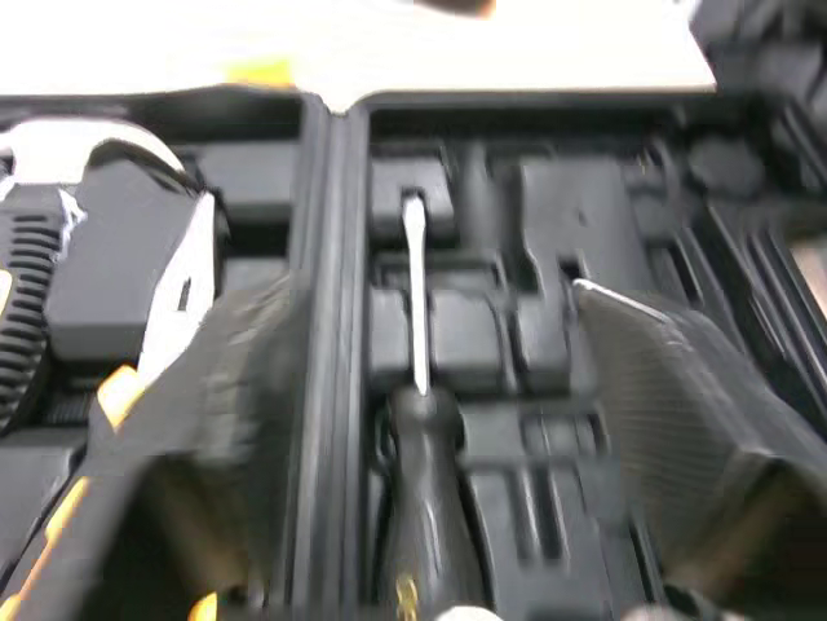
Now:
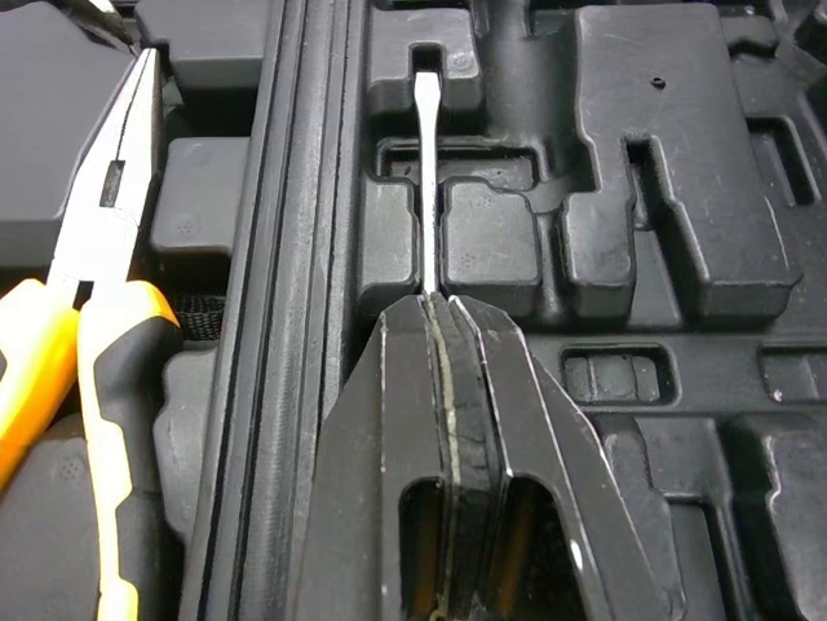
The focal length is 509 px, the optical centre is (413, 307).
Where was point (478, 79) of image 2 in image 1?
[452, 213]
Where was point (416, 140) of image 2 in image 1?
[406, 257]
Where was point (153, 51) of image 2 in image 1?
[209, 194]
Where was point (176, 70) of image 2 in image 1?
[226, 208]
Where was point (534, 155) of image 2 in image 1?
[495, 268]
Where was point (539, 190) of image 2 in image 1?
[500, 294]
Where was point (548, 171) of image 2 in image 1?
[506, 280]
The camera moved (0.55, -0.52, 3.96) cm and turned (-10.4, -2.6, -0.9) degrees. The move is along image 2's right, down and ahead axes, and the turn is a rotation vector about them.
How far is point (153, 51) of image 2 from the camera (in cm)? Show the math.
Same point in image 1: (209, 194)
Lens distortion: small
With the camera's turn undone = (209, 194) rotated by (10.4, 2.6, 0.9) degrees = (227, 92)
Shift in x = 227 - 153 = 74 px
Pixels from centre = 227 - 413 = -186 px
Depth = (focal length · move right - pixels from centre · move ahead) / shift = (509 · 0.55 - (-186) · 3.96) / 74 = (279.95 - (-736.56)) / 74 = 1016.51 / 74 = 13.7 cm
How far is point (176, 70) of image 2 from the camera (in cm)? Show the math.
Same point in image 1: (226, 208)
Lens distortion: small
With the camera's turn undone = (226, 208) rotated by (10.4, 2.6, 0.9) degrees = (245, 107)
Shift in x = 245 - 176 = 69 px
Pixels from centre = 245 - 413 = -168 px
Depth = (focal length · move right - pixels from centre · move ahead) / shift = (509 · 0.55 - (-168) · 3.96) / 69 = (279.95 - (-665.28)) / 69 = 945.23 / 69 = 13.7 cm
